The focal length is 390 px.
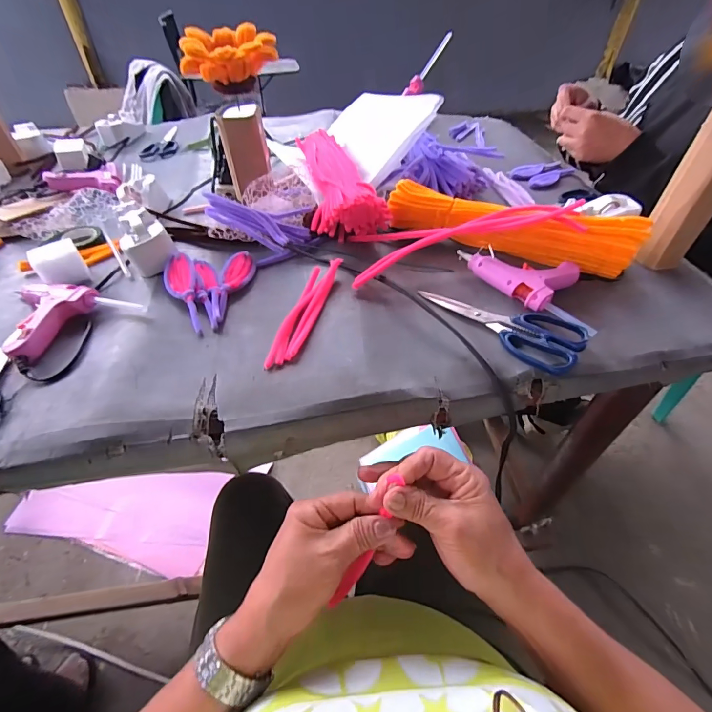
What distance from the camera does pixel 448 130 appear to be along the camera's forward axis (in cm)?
86.5

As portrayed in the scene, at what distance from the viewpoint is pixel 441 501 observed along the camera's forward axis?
30.0cm

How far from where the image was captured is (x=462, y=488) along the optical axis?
0.305m

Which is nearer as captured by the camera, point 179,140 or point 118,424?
point 118,424

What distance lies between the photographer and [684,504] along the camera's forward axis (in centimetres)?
102.3

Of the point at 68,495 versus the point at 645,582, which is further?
the point at 68,495

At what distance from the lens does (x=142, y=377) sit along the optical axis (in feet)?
1.210

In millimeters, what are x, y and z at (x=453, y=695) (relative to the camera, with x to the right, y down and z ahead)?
(63, 221, 252)

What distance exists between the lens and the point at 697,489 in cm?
105.7

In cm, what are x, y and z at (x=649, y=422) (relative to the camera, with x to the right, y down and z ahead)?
(91.0, 20.5, 120.4)

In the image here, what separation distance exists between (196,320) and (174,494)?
90.4 centimetres

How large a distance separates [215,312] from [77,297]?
160 millimetres

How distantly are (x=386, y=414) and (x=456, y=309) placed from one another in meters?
0.160

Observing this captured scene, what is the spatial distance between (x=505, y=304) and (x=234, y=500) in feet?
1.585

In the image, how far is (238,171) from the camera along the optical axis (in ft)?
1.799

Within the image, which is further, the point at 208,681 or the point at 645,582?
the point at 645,582

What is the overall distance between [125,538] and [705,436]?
174.8 cm

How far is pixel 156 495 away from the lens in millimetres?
1111

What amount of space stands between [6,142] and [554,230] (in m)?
0.917

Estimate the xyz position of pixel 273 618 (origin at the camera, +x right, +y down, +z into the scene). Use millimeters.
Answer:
(-58, 183, 270)

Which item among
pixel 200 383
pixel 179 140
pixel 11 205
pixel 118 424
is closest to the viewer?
pixel 118 424

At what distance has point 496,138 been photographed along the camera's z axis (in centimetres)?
85.7

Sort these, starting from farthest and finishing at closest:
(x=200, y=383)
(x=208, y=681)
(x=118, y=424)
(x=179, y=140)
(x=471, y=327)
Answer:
(x=179, y=140) → (x=471, y=327) → (x=200, y=383) → (x=118, y=424) → (x=208, y=681)
